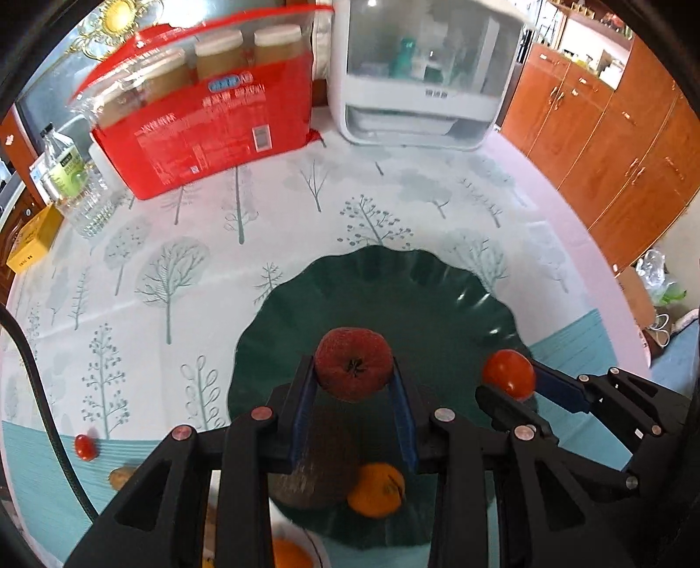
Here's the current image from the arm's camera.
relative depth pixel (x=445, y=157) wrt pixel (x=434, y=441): 0.28 m
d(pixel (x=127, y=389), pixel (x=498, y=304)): 0.35 m
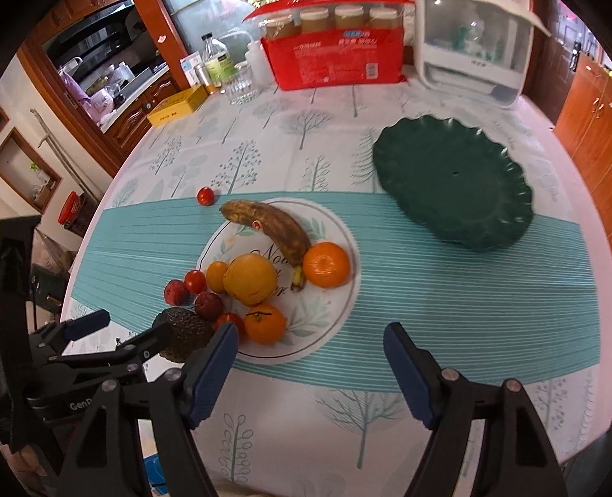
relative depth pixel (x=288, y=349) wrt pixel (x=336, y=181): -0.09 m
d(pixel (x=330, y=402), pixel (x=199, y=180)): 0.38 m
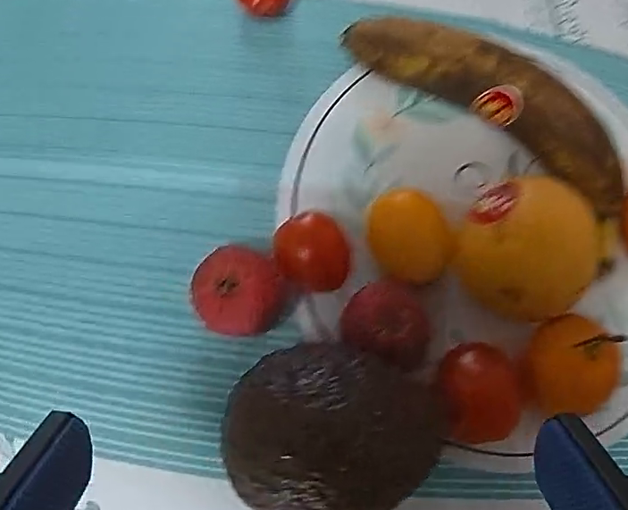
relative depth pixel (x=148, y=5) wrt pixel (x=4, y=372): 0.06 m
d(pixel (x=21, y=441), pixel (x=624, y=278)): 0.27 m
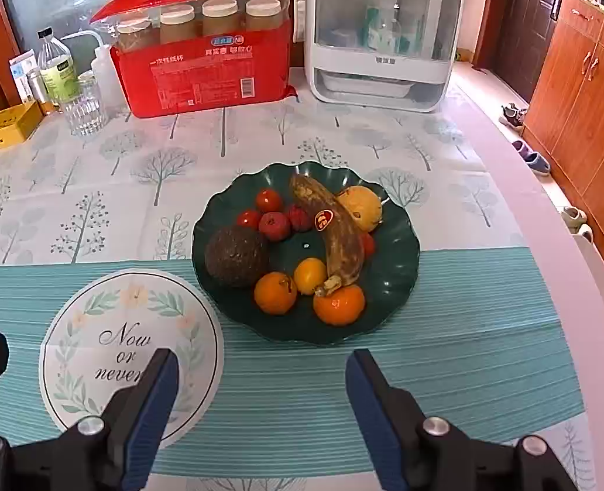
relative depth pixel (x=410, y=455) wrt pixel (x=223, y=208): -0.34 m
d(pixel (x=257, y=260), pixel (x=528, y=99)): 2.97 m
